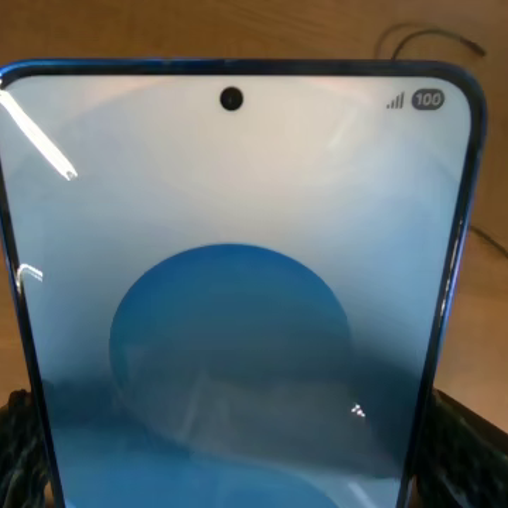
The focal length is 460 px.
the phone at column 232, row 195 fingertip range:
2 inches.
